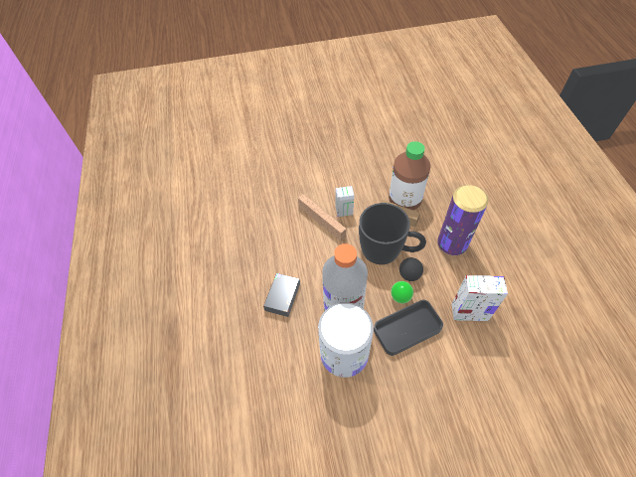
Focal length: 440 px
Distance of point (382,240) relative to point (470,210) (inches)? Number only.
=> 7
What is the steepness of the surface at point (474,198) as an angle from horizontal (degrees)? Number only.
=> 0
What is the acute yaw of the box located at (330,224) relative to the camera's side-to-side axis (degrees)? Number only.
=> 46
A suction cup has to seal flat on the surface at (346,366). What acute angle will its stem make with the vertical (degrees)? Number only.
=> 90
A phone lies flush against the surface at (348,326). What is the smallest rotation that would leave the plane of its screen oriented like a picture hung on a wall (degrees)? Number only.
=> 90
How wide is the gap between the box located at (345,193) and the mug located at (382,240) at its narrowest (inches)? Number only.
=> 2
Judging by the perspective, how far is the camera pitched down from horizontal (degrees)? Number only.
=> 56
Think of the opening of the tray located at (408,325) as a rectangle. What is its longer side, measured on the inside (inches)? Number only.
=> 4
